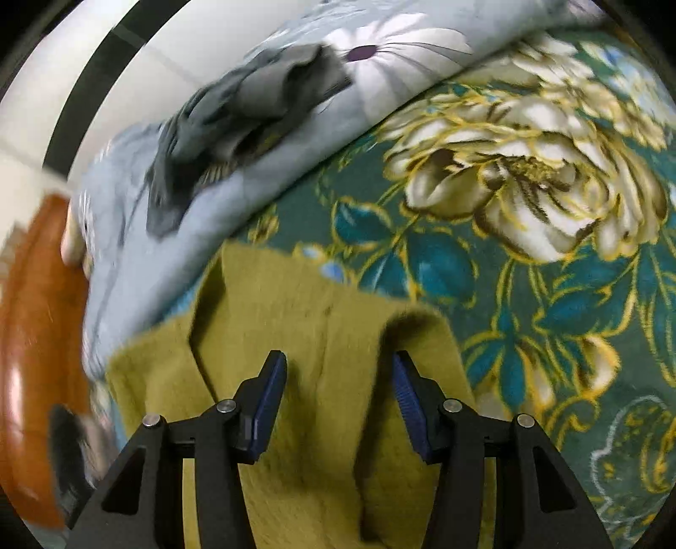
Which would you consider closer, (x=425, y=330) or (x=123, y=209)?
(x=425, y=330)

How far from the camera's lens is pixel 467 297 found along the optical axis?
4.82 inches

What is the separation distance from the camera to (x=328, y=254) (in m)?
0.18

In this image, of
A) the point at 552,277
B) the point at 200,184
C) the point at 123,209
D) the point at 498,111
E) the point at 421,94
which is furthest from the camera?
the point at 123,209

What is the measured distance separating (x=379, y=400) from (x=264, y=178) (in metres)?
0.20

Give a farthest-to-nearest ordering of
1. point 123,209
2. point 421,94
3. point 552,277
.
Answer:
1. point 123,209
2. point 421,94
3. point 552,277

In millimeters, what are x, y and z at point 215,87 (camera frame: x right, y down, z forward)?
(-103, -172, 150)

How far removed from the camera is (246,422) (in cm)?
7.1

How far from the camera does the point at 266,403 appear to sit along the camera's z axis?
82 mm

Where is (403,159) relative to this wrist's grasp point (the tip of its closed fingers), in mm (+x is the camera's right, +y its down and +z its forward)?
(49, -133, 40)

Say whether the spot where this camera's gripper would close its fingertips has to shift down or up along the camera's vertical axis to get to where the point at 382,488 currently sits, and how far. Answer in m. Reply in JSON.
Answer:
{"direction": "down", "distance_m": 0.065}

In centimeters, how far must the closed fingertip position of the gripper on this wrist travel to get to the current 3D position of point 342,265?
6.8

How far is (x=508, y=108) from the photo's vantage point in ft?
0.43

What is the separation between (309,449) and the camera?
0.362ft

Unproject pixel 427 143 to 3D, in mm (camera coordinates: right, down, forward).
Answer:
(68, -109, 162)

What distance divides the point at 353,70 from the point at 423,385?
0.802 feet

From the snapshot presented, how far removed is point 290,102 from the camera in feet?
0.54

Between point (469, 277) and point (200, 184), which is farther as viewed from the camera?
point (200, 184)

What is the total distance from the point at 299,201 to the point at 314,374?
15.4cm

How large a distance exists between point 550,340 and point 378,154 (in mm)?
176

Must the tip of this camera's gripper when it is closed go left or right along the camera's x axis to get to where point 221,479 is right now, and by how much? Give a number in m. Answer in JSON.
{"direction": "left", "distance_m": 0.030}

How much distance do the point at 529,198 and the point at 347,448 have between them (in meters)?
0.17

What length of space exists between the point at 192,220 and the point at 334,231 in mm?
174

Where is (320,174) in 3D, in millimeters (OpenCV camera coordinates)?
(-14, -102, 212)

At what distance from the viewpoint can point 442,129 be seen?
0.16 meters

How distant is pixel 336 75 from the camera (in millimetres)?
167
